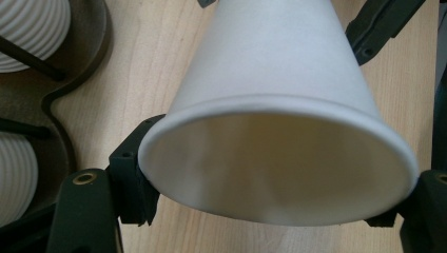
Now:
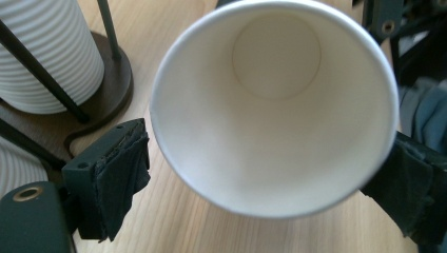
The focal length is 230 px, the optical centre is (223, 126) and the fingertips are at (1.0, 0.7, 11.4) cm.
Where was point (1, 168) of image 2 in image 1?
out of view
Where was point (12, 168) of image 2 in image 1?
out of view
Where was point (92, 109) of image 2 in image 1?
[65, 62]
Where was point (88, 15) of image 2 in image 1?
out of view
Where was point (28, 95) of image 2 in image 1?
out of view
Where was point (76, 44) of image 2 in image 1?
out of view
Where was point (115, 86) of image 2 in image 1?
[89, 29]
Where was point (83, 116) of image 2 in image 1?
[56, 73]
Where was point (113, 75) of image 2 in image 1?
[83, 14]
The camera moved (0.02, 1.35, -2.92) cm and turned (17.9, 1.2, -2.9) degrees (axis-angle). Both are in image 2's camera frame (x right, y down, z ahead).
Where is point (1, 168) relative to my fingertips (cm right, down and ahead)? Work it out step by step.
In image 1: out of view, so can't triangulate
Depth ≈ 11.2 cm
Right of the camera = (x − centre x) × depth / focal length = (1 − 223) × 11.2 / 230 = -10.8 cm
Down from the camera = (y − centre y) × depth / focal length = (168 − 126) × 11.2 / 230 = 2.0 cm
Offset = (right, down, depth) − fingertips = (-10.8, 2.0, 11.2) − (1.0, 0.7, 11.4) = (-11.8, 1.3, -0.2) cm
Between the fingers? no
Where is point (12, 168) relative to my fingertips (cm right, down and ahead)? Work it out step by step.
In image 1: out of view, so can't triangulate
Depth ≈ 11.9 cm
Right of the camera ≈ -11.1 cm
Down from the camera ≈ 2.2 cm
Offset = (right, down, depth) − fingertips = (-11.1, 2.2, 11.9) − (1.0, 0.7, 11.4) = (-12.1, 1.5, 0.5) cm
Between the fingers? no
